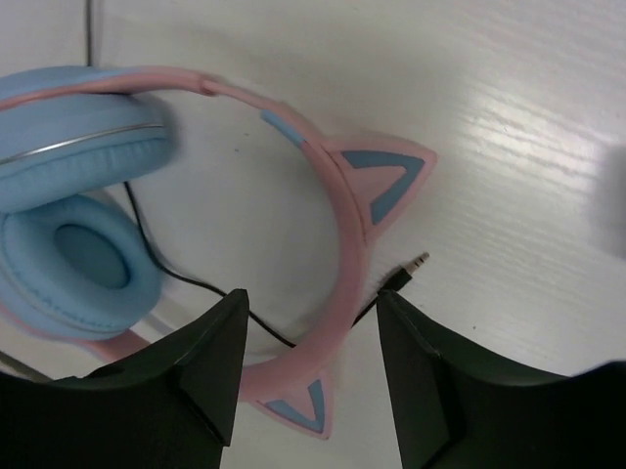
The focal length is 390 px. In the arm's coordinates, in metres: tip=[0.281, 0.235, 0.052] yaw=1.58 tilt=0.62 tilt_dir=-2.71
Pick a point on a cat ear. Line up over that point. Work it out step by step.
Cat ear: pixel (385, 170)
Going straight down, the gripper lands at: (343, 252)
Offset right in the image ≈ 0.020 m
Offset up in the image ≈ 0.043 m
Image right, in the arm's axes = (cos(yaw), sin(yaw)) = (cos(1.58), sin(1.58)) = (-0.009, 1.000)
Image up, in the arm's axes = (-sin(yaw), cos(yaw)) = (-1.000, -0.009)
Move = offset right * image right + offset up * image up = 0.020 * (-0.009, 1.000) + 0.043 * (-1.000, -0.009) = (-0.043, 0.020) m
Target = tip + move = (0.281, 0.235) + (-0.043, 0.020) = (0.238, 0.255) m
Distance to move = sqrt((-0.043)^2 + 0.020^2) = 0.047 m
Lined up to begin with (within 0.02 m)? 0.047 >= 0.02, so no
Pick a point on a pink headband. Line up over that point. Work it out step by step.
Pink headband: pixel (288, 386)
Going straight down, the gripper lands at: (343, 252)
Offset right in the image ≈ -0.028 m
Offset up in the image ≈ -0.079 m
Image right, in the arm's axes = (cos(yaw), sin(yaw)) = (cos(1.58), sin(1.58)) = (-0.009, 1.000)
Image up, in the arm's axes = (-sin(yaw), cos(yaw)) = (-1.000, -0.009)
Move = offset right * image right + offset up * image up = -0.028 * (-0.009, 1.000) + (-0.079) * (-1.000, -0.009) = (0.079, -0.027) m
Target = tip + move = (0.281, 0.235) + (0.079, -0.027) = (0.360, 0.208) m
Distance to move = sqrt(0.079^2 + (-0.027)^2) = 0.083 m
Lined up to begin with (within 0.02 m)? 0.083 >= 0.02, so no
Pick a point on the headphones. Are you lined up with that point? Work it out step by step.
Headphones: pixel (81, 278)
Going straight down, the gripper lands at: (343, 252)
Offset right in the image ≈ -0.125 m
Offset up in the image ≈ -0.011 m
Image right, in the arm's axes = (cos(yaw), sin(yaw)) = (cos(1.58), sin(1.58)) = (-0.009, 1.000)
Image up, in the arm's axes = (-sin(yaw), cos(yaw)) = (-1.000, -0.009)
Move = offset right * image right + offset up * image up = -0.125 * (-0.009, 1.000) + (-0.011) * (-1.000, -0.009) = (0.012, -0.125) m
Target = tip + move = (0.281, 0.235) + (0.012, -0.125) = (0.293, 0.110) m
Distance to move = sqrt(0.012^2 + (-0.125)^2) = 0.126 m
Lined up (within 0.02 m)? 0.126 >= 0.02, so no
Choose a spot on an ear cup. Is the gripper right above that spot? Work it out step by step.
Ear cup: pixel (88, 142)
Going straight down, the gripper lands at: (343, 252)
Offset right in the image ≈ -0.101 m
Offset up in the image ≈ 0.057 m
Image right, in the arm's axes = (cos(yaw), sin(yaw)) = (cos(1.58), sin(1.58)) = (-0.009, 1.000)
Image up, in the arm's axes = (-sin(yaw), cos(yaw)) = (-1.000, -0.009)
Move = offset right * image right + offset up * image up = -0.101 * (-0.009, 1.000) + 0.057 * (-1.000, -0.009) = (-0.056, -0.102) m
Target = tip + move = (0.281, 0.235) + (-0.056, -0.102) = (0.225, 0.133) m
Distance to move = sqrt((-0.056)^2 + (-0.102)^2) = 0.116 m
Lined up (within 0.02 m)? 0.116 >= 0.02, so no
